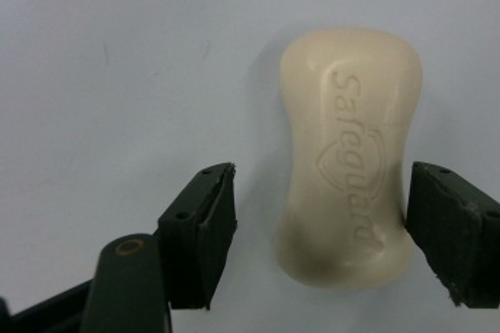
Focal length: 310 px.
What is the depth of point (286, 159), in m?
0.130
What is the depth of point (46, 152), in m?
0.125
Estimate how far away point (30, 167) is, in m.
0.125
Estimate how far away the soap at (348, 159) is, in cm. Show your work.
True span: about 9.0 cm
Edge pixels: (346, 288), (352, 29)
Span in the image = sqrt((352 - 346)^2 + (288 - 29)^2) = 259 px
Distance from the camera = focal length * true span / span in the image = 310 * 9.0 / 259 = 10.8 cm
